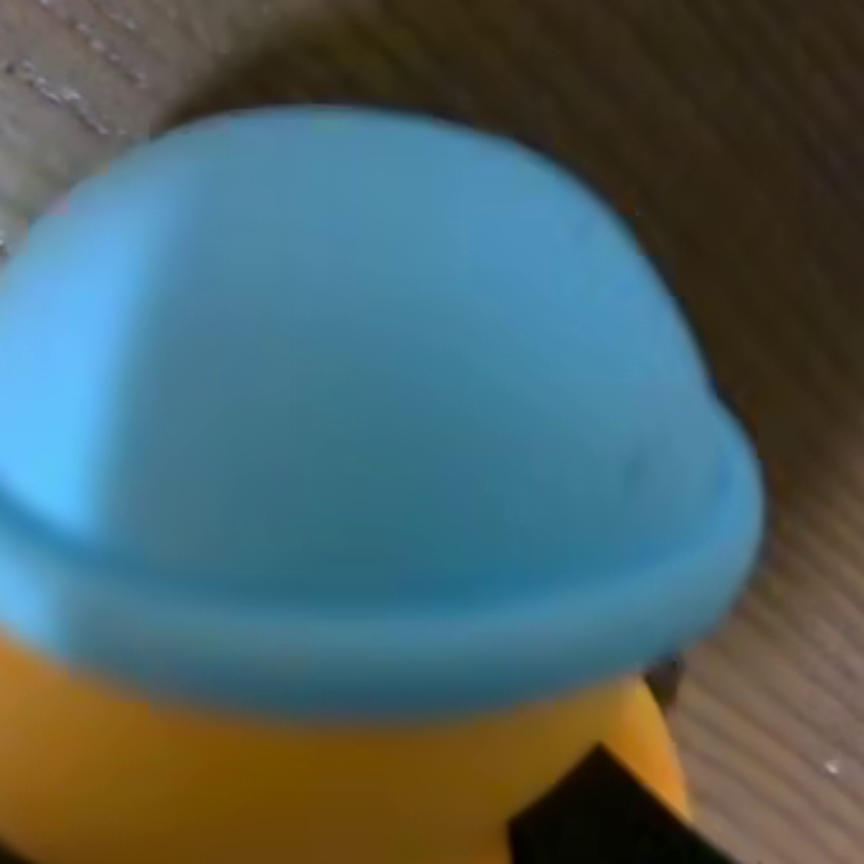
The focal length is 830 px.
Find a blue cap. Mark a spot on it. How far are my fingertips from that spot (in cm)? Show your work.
Where the fingertips would meet: pixel (309, 721), depth ≈ 9.5 cm
Blue cap: pixel (325, 462), depth ≈ 6.4 cm
Ahead = object depth - fingertip depth = 6.4 - 9.5 = -3.1 cm
Right of the fingertips ≈ 0.2 cm
Down from the fingertips ≈ -3.1 cm
Straight-line distance = √(ahead² + right² + down²) = √((-3.1)² + 0.2² + (-3.1)²) = 4.4 cm
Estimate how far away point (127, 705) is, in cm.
6.1
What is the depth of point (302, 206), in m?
0.067
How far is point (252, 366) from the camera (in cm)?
6.4
